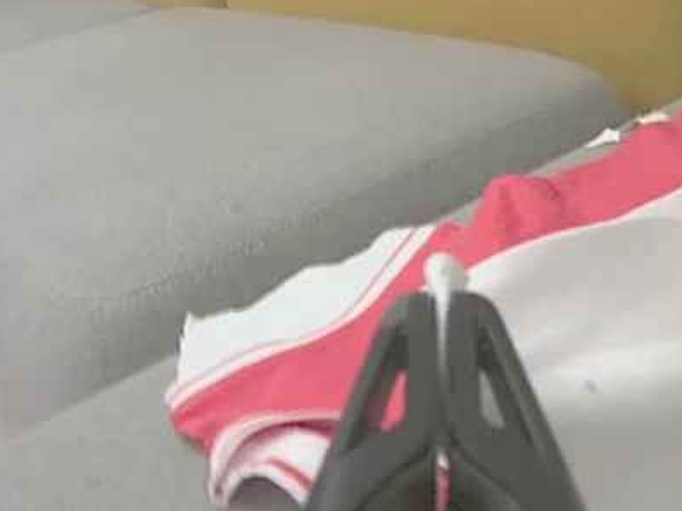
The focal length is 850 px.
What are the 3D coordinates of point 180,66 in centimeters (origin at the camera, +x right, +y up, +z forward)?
(-18.3, 21.9, 99.7)

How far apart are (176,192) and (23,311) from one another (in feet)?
0.47

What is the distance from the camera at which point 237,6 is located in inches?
62.24

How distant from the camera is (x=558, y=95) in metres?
0.74

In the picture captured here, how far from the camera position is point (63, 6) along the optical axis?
197.0 centimetres

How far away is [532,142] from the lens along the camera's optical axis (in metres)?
0.71

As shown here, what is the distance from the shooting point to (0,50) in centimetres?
154.0

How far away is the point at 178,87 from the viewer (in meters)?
0.91

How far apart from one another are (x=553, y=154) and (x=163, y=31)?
0.74 m

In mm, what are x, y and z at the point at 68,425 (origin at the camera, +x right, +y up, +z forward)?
(-117, -74, 379)

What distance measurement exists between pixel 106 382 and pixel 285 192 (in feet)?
0.61

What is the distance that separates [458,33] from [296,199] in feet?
1.64

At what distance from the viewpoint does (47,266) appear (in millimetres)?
648

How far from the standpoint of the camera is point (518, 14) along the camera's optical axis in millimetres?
939

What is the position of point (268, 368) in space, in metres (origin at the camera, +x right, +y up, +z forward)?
(-0.028, -0.046, 0.345)

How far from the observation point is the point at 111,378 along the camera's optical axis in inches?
23.03
